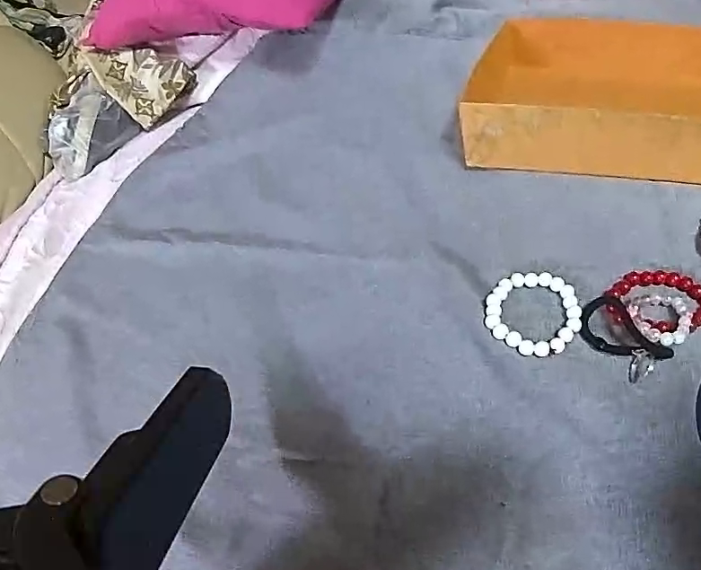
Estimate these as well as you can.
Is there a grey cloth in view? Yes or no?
yes
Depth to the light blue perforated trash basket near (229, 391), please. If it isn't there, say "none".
none
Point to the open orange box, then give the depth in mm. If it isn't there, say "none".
(675, 135), 346mm
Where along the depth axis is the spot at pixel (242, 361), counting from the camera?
378mm
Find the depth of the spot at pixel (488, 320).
334mm
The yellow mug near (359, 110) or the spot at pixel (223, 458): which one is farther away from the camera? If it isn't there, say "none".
none
